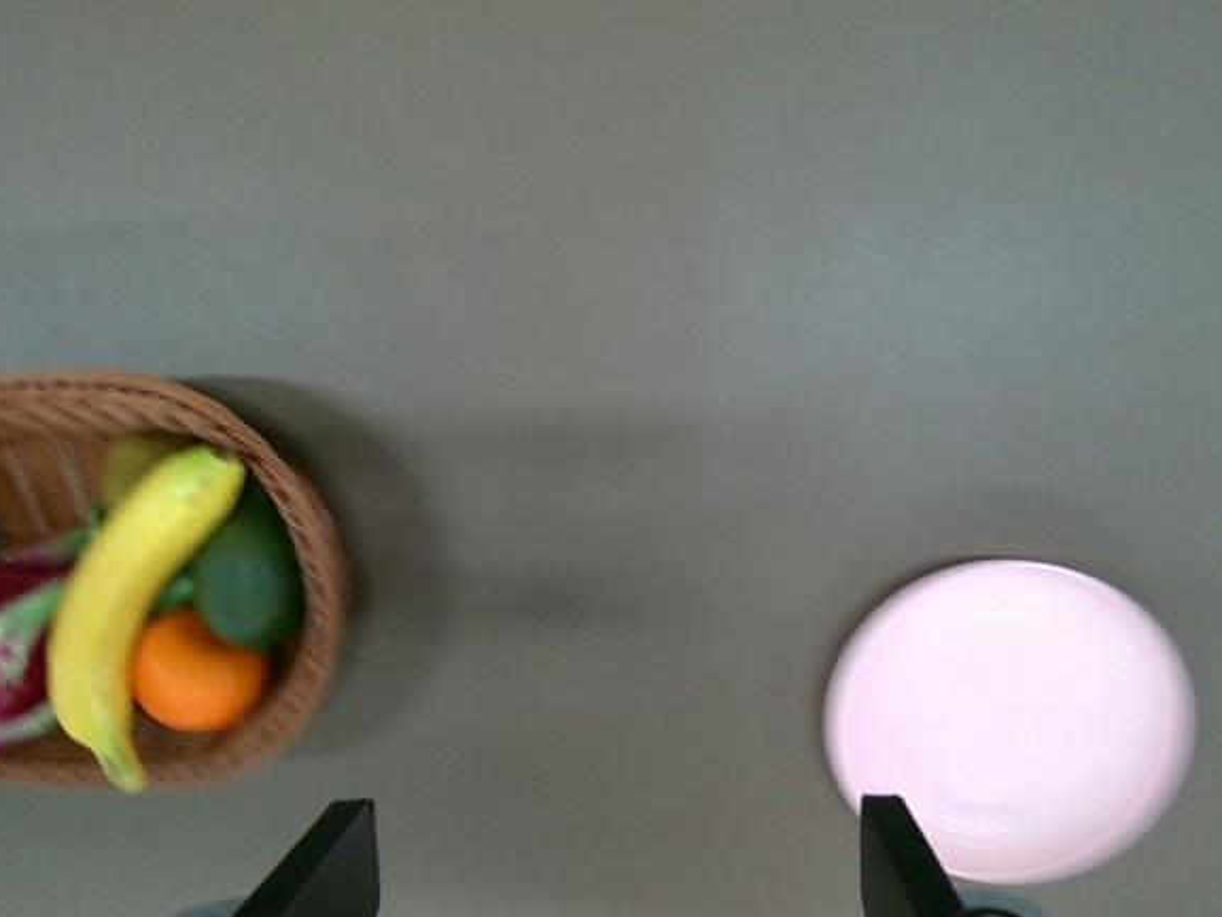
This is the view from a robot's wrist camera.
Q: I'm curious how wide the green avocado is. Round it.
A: 6 cm.
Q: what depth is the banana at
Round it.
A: 42 cm.
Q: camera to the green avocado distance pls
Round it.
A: 44 cm.
